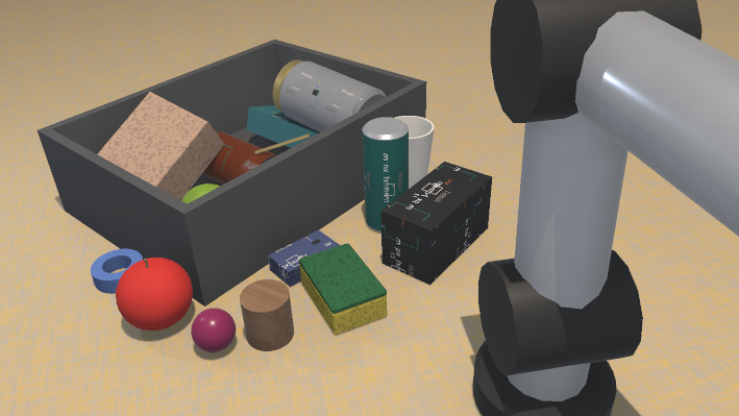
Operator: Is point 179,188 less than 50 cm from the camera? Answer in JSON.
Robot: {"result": false}
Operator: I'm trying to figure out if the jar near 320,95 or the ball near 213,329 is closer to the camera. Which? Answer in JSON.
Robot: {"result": "ball"}
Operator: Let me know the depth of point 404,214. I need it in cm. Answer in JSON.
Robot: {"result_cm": 69.3}
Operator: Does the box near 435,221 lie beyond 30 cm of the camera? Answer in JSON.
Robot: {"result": true}
